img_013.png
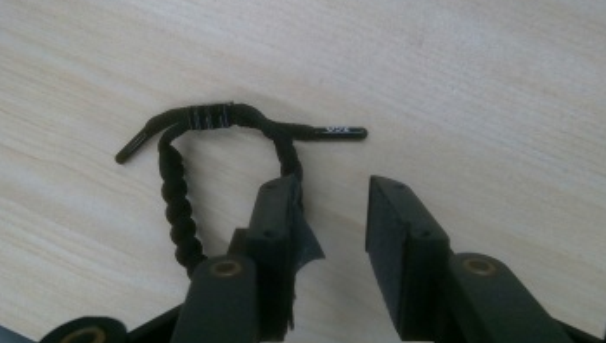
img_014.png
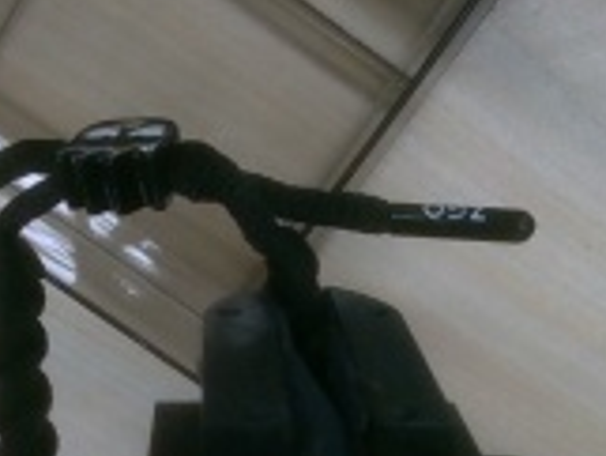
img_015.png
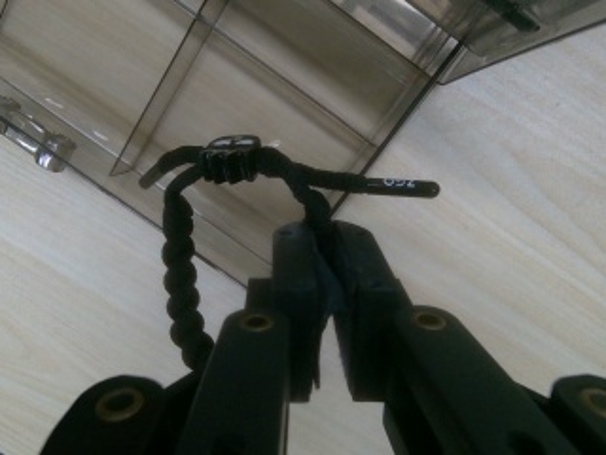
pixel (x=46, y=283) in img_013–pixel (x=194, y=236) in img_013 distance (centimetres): 7
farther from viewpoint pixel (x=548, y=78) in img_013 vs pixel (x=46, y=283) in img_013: pixel (x=46, y=283) in img_013
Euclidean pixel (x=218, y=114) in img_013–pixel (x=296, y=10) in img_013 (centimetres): 4
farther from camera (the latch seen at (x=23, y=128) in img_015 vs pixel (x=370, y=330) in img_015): latch seen at (x=23, y=128) in img_015
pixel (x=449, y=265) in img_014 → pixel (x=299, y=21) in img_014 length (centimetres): 6
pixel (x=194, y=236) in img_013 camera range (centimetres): 14
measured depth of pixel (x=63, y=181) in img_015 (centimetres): 17
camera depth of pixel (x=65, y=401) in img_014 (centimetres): 18
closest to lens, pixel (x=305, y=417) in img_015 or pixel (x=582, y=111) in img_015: pixel (x=582, y=111) in img_015
